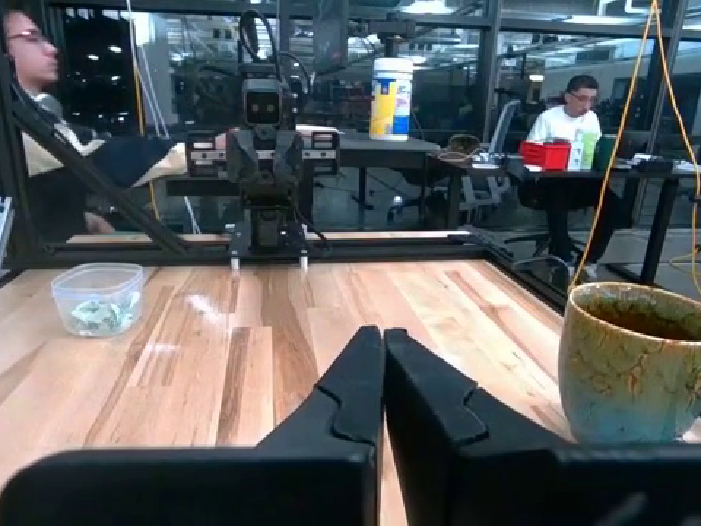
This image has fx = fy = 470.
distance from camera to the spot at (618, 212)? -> 3.062 meters.
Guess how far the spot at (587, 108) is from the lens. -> 2.560 meters.
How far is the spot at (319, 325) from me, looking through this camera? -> 0.554 meters.
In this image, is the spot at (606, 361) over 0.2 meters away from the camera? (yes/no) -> Yes.
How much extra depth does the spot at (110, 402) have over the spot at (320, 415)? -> 0.331 meters.
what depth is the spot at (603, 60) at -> 3.607 meters.
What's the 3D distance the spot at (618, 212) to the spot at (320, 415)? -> 3.473 meters.
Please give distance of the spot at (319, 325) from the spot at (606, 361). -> 0.314 meters.
